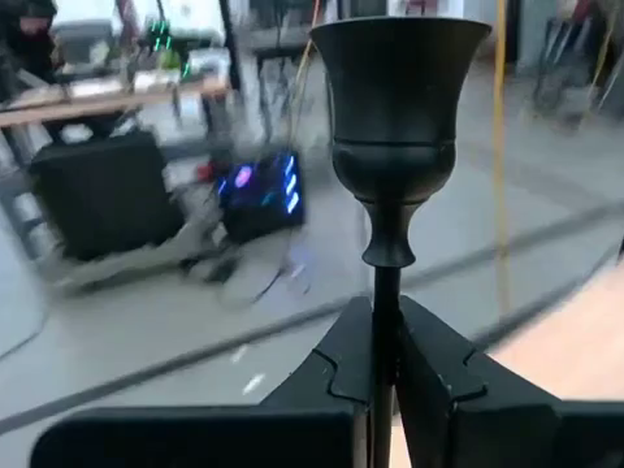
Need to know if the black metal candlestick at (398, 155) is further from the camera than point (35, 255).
No.
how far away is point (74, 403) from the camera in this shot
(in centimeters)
Estimated at 156.5 cm.
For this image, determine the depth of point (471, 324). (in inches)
Roughly 68.6 in.
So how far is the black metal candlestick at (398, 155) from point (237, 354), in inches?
That's roughly 67.6 in.
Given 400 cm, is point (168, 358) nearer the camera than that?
Yes.
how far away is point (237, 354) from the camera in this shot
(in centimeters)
Maybe 169.7 cm.
